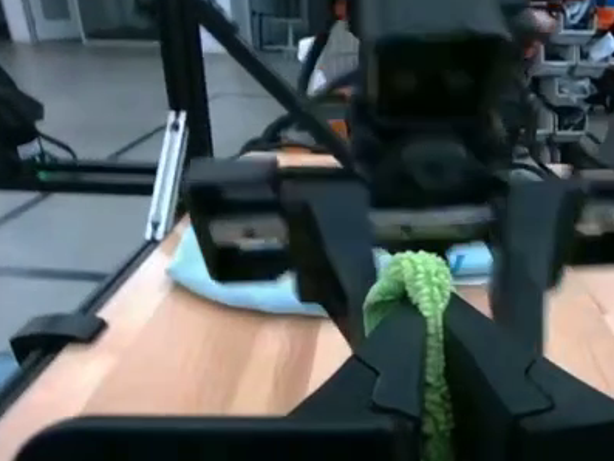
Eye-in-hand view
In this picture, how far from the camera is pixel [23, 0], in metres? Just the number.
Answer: 4.714
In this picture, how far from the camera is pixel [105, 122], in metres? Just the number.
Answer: 3.466
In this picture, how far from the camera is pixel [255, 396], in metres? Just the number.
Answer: 0.339
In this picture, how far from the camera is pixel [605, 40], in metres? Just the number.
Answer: 1.916
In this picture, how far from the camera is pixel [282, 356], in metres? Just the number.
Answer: 0.373
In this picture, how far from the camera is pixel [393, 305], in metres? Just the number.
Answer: 0.104
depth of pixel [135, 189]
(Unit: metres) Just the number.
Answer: 0.652
